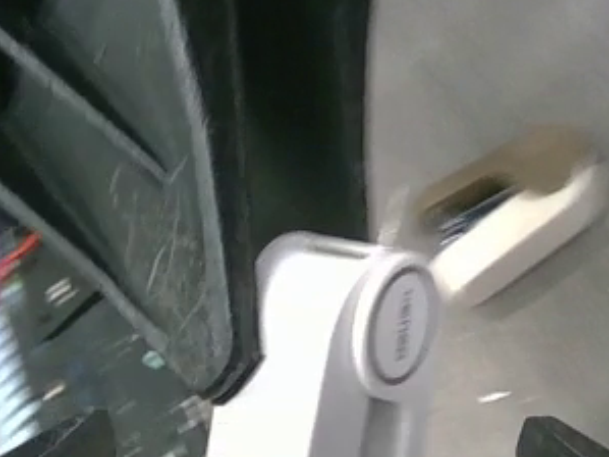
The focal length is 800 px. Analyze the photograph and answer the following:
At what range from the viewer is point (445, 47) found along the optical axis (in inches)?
13.58

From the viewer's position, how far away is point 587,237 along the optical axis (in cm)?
27.8

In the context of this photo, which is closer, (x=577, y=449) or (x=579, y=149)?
(x=577, y=449)

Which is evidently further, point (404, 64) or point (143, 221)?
point (404, 64)

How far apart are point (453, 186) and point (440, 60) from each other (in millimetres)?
81

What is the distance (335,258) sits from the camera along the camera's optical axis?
13.1cm

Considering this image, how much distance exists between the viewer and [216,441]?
0.132 meters

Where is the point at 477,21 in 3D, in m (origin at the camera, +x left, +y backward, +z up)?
(-0.071, -0.339, 0.084)

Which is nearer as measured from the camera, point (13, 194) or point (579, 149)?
point (13, 194)

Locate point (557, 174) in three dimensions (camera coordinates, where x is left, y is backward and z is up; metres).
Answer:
(-0.082, -0.263, 0.017)

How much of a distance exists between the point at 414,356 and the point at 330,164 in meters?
0.043

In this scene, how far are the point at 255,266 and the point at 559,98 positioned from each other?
0.205m

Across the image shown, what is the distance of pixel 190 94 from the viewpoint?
0.127m

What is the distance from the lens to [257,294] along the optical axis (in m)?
0.132

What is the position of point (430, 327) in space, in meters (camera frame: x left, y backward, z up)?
(-0.022, -0.139, -0.017)

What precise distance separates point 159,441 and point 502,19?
0.235 metres

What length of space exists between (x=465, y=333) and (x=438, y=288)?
0.519ft

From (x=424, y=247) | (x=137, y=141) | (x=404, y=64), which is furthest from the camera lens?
(x=404, y=64)

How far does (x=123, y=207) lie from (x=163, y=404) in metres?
0.246

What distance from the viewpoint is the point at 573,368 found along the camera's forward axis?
0.865ft

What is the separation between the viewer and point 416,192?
1.072ft

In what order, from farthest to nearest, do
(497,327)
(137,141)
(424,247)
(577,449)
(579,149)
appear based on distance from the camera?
(424,247), (497,327), (579,149), (137,141), (577,449)

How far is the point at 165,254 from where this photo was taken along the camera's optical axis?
13.5cm
